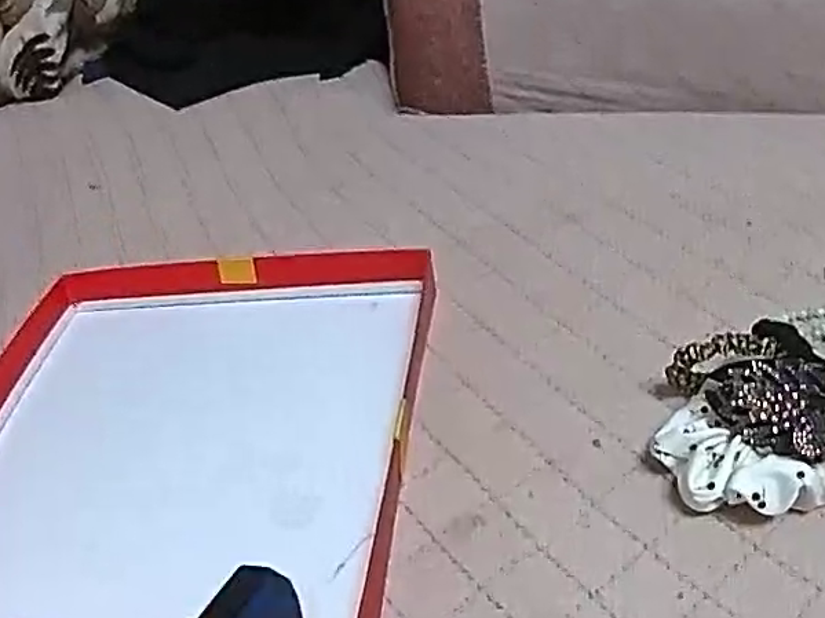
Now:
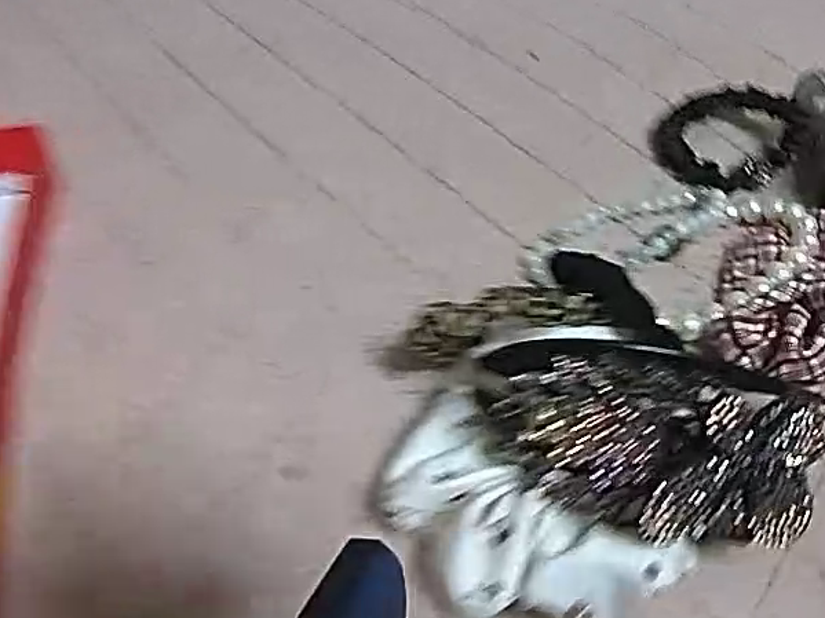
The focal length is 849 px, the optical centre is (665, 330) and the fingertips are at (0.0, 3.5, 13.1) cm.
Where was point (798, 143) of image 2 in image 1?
out of view
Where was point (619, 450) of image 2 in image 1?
[784, 412]
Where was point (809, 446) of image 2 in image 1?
out of view
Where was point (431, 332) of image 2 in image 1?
[679, 364]
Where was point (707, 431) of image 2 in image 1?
out of view
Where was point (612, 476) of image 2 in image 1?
[781, 426]
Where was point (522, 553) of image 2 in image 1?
[728, 468]
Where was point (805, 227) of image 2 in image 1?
out of view
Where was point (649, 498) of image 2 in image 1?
[801, 434]
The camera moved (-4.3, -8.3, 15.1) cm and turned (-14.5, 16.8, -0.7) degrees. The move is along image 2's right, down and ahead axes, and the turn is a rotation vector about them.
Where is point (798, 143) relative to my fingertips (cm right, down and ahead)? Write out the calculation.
Match in image 1: out of view, so can't triangulate
Depth ≈ 32.7 cm
Right of the camera ≈ 5.3 cm
Down from the camera ≈ -7.4 cm
From the fingertips = (right, down, depth) - fingertips = (5.3, -7.4, 32.7) - (0.0, 3.5, 13.1) = (5.3, -10.9, 19.6) cm
Would closing now pinch that exact spot? no
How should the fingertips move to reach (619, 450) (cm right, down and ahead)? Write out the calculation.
Match in image 1: (784, 412)
Lens distortion: small
With the camera's turn undone = (784, 412) rotated by (14.5, -16.8, 0.7) degrees = (532, 194)
Disparity in y = 194 - 450 = -256 px
Pixels from centre = 194 - 330 = -136 px
Depth = (focal length × move down - pixels from centre × move ahead) / disparity = (849 × (-8.3) - (-136) × 15.1) / (-256) = (-7046.7 - (-2053.6)) / (-256) = -4993.1 / (-256) = 19.5 cm
Right of the camera = (x - centre x) × depth / focal length = (619 - 665) × 19.5 / 849 = -1.1 cm
Down from the camera = (y - centre y) × depth / focal length = (450 - 330) × 19.5 / 849 = 2.8 cm
From the fingertips = (right, down, depth) - fingertips = (-1.1, 2.8, 19.5) - (0.0, 3.5, 13.1) = (-1.1, -0.7, 6.4) cm
Would closing now pinch that exact spot? no
